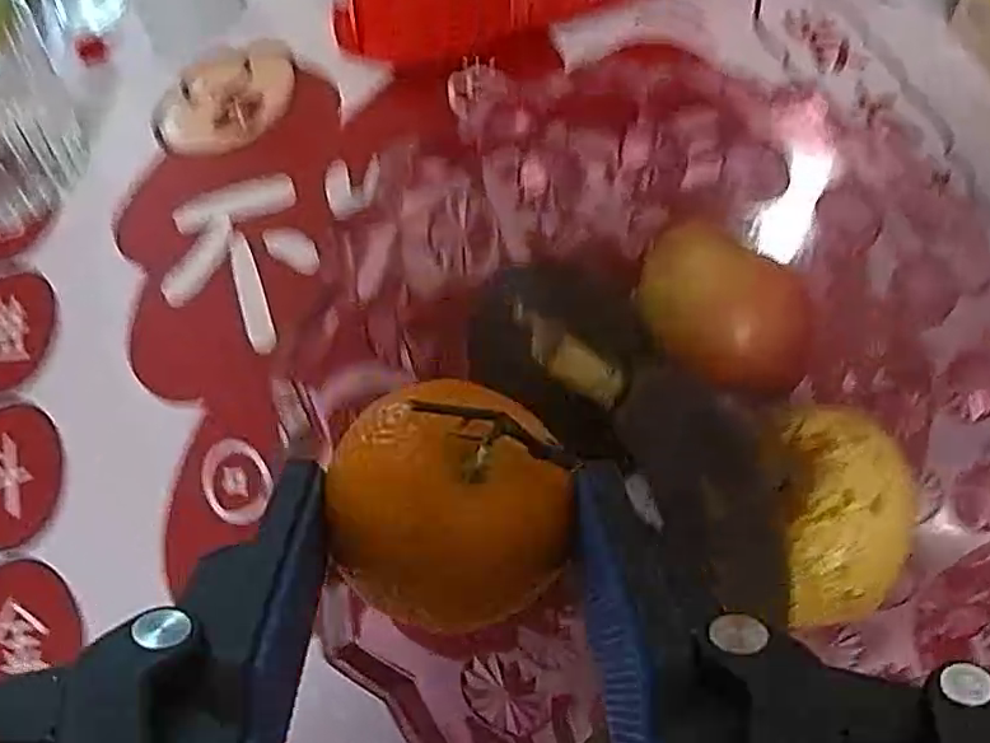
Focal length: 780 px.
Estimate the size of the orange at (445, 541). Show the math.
Physical size ≈ 3.8 cm
Endpoints: (443, 631), (451, 381)
Size in the image = sqrt((451 - 443)^2 + (631 - 381)^2) = 250 px
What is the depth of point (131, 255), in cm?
32.8
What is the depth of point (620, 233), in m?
0.302
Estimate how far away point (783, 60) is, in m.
0.387
